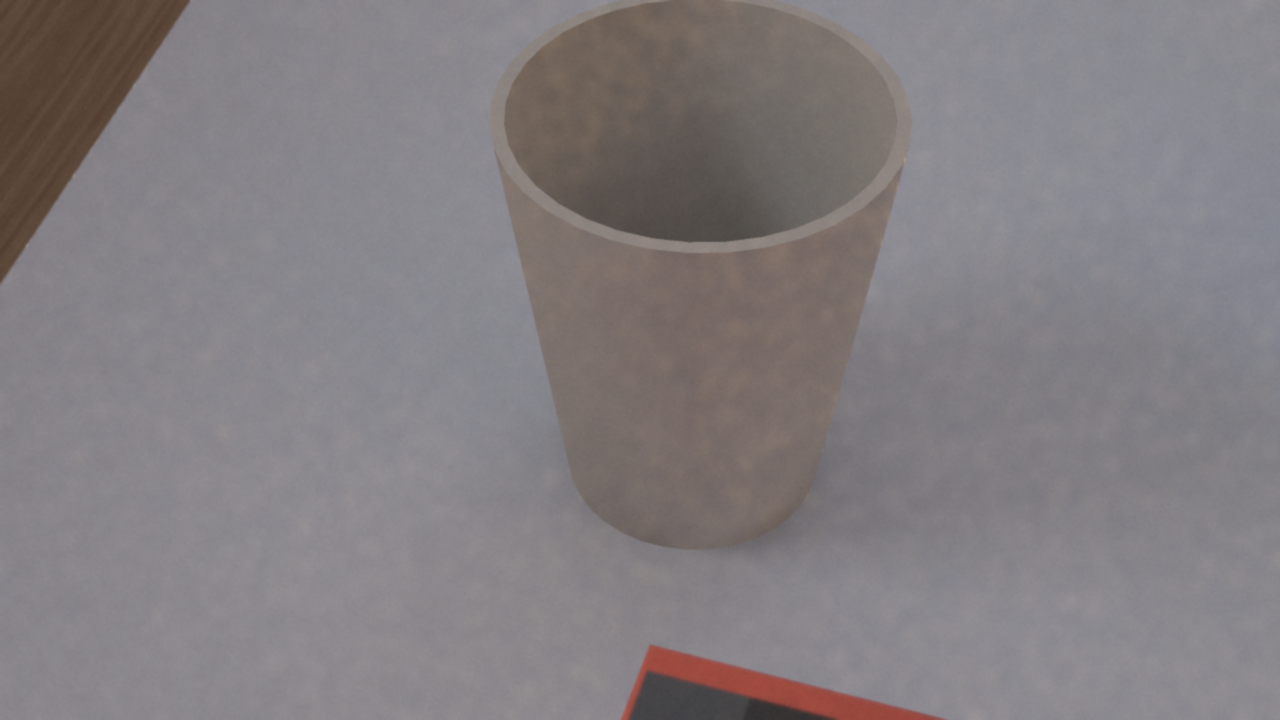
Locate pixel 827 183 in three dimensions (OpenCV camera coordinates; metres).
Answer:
(0.041, -0.039, 0.429)

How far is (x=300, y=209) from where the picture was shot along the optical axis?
52.7 cm

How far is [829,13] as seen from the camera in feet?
1.937

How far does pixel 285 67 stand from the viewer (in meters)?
0.572

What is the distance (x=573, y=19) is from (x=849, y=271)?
3.29 inches

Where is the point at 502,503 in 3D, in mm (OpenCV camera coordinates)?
(-32, 33, 452)

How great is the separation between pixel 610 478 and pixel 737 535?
3.3 centimetres

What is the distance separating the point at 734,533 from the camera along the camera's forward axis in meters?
0.439

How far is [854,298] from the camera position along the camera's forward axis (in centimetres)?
39.7

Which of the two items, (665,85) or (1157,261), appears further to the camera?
(1157,261)

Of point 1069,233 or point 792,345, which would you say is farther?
point 1069,233

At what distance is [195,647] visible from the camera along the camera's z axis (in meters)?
0.424

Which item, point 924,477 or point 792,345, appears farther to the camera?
point 924,477

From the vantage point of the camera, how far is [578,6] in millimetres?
594

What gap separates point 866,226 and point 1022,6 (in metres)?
0.242

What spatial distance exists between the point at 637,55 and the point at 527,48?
2.9 centimetres

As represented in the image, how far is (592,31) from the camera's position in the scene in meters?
0.416

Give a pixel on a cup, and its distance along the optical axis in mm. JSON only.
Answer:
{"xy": [698, 329], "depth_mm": 379}
